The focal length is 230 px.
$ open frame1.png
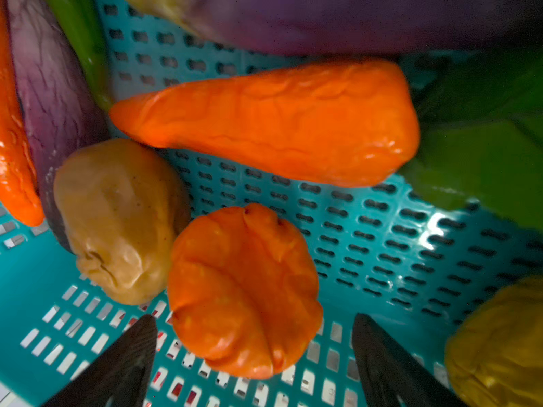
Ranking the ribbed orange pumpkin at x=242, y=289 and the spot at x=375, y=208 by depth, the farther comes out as the spot at x=375, y=208.
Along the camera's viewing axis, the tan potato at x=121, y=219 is 9.9 centimetres out.
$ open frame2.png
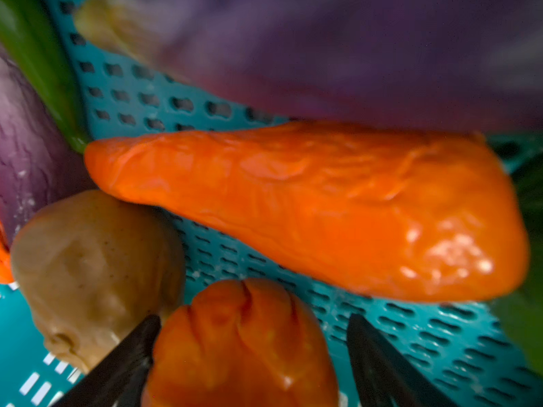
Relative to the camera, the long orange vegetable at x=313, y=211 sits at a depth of 4.5 centimetres.
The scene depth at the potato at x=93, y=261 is 7.8 centimetres.
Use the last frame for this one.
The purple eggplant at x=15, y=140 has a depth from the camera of 8.4 centimetres.
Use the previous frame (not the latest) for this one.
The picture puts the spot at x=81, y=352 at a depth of 12.6 centimetres.
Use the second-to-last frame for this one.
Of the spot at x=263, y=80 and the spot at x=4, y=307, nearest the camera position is the spot at x=263, y=80.
